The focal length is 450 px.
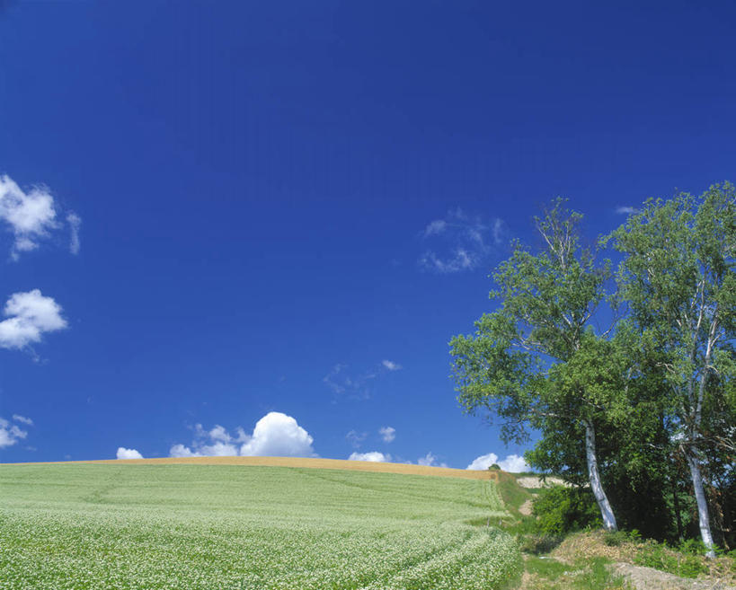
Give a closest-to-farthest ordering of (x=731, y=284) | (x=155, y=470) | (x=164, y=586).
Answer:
(x=164, y=586), (x=731, y=284), (x=155, y=470)

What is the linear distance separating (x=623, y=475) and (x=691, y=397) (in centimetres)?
1028

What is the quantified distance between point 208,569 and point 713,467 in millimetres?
30775

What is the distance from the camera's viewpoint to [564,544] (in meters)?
29.1

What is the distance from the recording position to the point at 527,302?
3391 cm

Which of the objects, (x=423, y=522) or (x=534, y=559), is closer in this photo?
(x=534, y=559)

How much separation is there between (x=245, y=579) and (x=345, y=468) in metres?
63.9

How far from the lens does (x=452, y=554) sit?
22.3m

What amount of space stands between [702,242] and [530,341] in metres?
12.4

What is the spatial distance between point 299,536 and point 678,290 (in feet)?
90.8

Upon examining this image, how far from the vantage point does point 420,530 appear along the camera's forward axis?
30.9 metres

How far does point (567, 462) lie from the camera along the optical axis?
35875mm

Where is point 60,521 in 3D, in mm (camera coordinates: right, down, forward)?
(-17967, 13239, 26578)

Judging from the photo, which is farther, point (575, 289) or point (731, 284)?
point (575, 289)

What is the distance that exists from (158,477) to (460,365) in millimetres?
49099

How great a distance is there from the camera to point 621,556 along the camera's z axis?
23281mm

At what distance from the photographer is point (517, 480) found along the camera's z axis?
7250cm

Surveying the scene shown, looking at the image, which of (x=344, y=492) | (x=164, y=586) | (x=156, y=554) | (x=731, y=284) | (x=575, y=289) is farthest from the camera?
(x=344, y=492)

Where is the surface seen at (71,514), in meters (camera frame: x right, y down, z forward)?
(-20.00, 14.79, 30.66)

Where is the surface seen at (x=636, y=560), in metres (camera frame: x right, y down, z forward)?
(13.09, 12.95, 22.14)

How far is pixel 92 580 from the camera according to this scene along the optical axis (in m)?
15.9

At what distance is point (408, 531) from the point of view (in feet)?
98.0

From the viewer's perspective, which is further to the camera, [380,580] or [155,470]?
[155,470]
